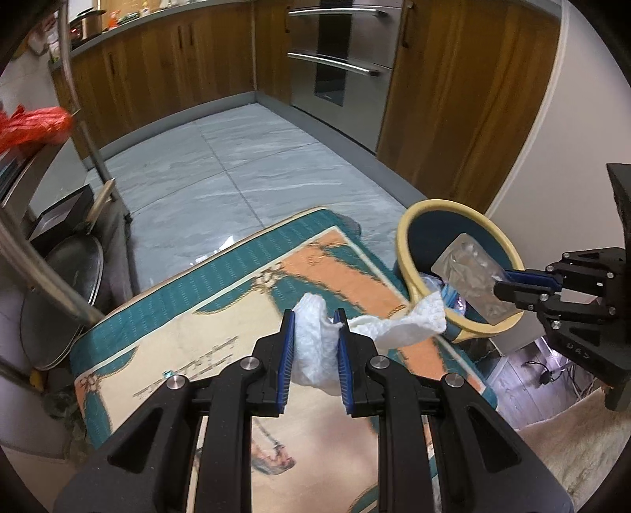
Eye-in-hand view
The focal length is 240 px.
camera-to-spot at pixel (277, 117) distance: 117.2 centimeters
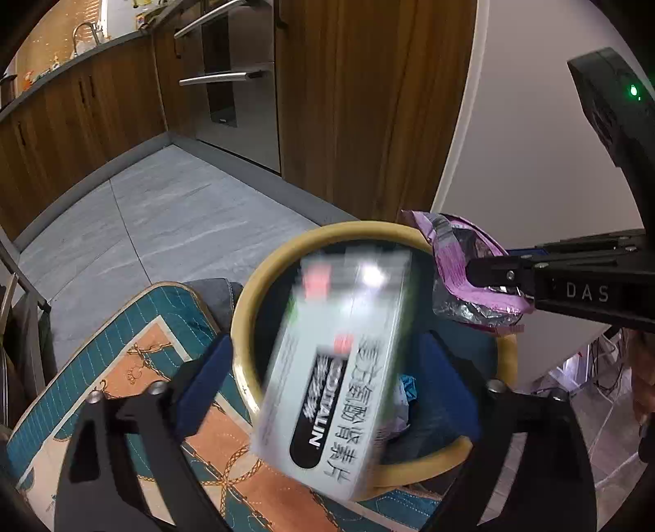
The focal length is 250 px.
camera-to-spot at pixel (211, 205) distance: 73.2 centimeters
